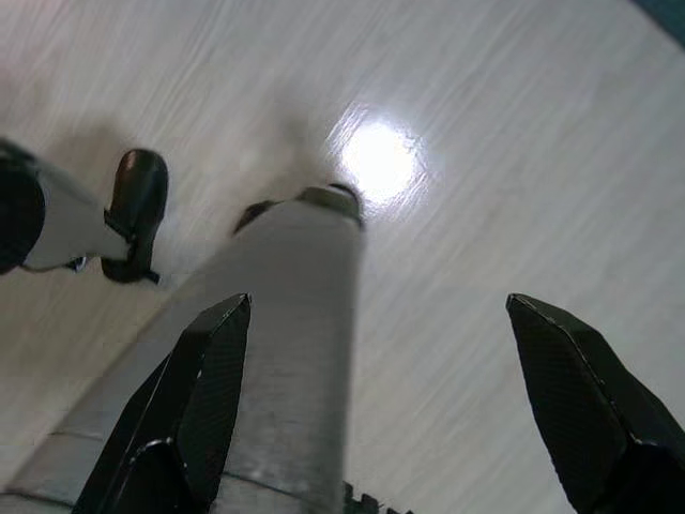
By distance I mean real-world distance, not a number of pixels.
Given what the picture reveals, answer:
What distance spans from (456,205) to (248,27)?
1.176 ft

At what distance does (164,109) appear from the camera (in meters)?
0.582

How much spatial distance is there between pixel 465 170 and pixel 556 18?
215mm

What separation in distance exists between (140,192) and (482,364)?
0.546 meters

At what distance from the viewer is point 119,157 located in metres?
0.588

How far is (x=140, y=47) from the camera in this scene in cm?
56.5

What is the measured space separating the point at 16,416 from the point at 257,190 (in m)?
0.506

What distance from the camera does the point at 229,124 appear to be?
0.583 metres

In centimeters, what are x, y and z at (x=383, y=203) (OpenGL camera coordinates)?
(5.7, 6.7, -60.7)

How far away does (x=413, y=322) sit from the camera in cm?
64.2

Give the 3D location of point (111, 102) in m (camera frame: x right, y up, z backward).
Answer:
(-0.308, 0.199, -0.576)

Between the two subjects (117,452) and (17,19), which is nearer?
(117,452)

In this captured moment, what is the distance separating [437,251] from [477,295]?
0.302ft

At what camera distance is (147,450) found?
66 millimetres

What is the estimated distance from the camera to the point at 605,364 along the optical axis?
0.077m

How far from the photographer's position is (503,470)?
693mm

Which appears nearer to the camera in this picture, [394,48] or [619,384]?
[619,384]

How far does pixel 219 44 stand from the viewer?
56.3cm

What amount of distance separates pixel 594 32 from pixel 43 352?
875mm

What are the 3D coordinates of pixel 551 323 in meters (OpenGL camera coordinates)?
(0.043, -0.015, -0.088)

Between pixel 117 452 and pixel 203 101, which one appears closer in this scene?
pixel 117 452
